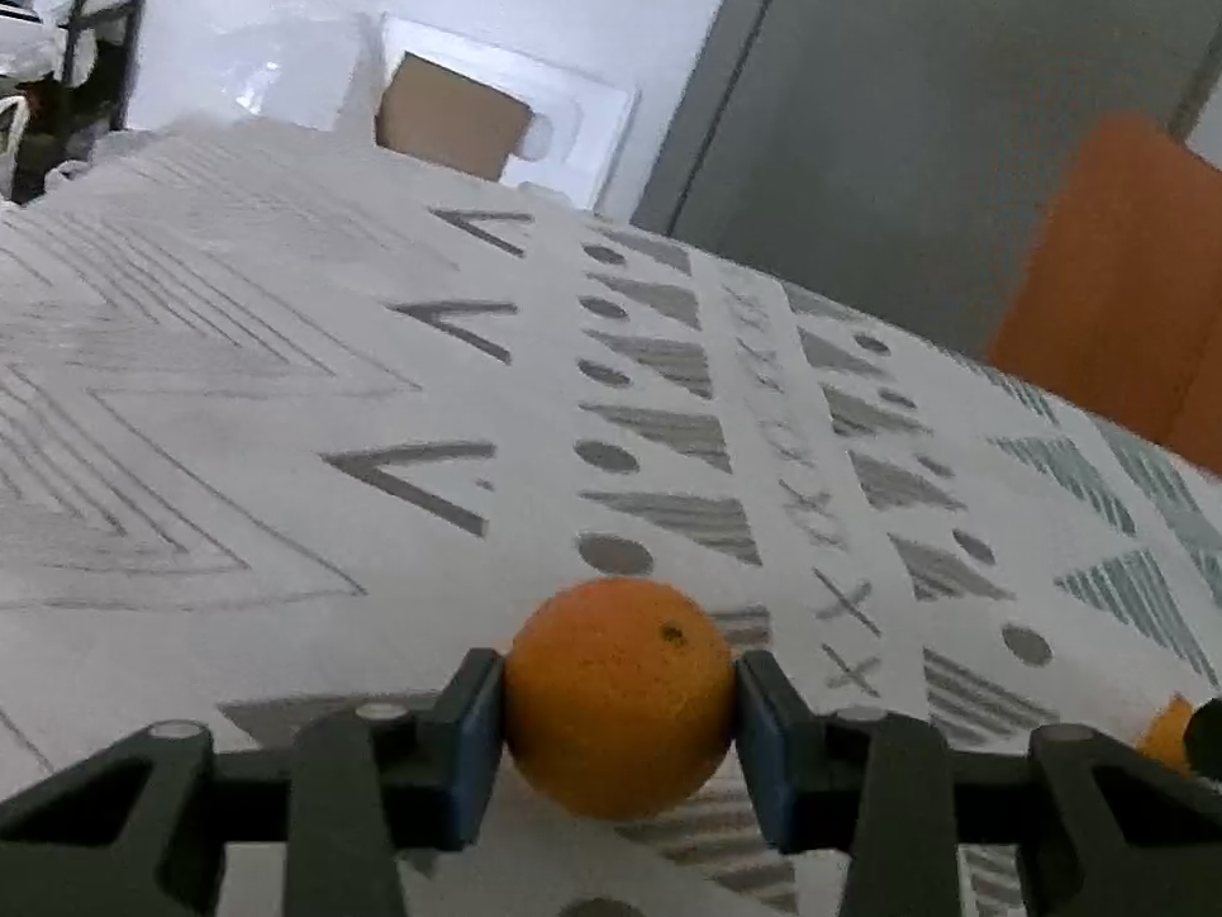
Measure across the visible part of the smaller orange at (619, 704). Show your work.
Actual span ≈ 3.7 cm
Edges: (619, 579), (619, 820)
Apparent span = 820 - 579 = 241 px
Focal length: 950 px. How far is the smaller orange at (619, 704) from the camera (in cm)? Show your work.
Distance from the camera = focal length · actual span / apparent span = 950 · 3.7 / 241 = 14.6 cm
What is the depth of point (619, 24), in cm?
146.6
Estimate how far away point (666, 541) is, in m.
0.241
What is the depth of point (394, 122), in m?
1.507
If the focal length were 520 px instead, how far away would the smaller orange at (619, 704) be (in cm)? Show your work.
Distance from the camera = focal length · actual span / apparent span = 520 · 3.7 / 241 = 8.0 cm
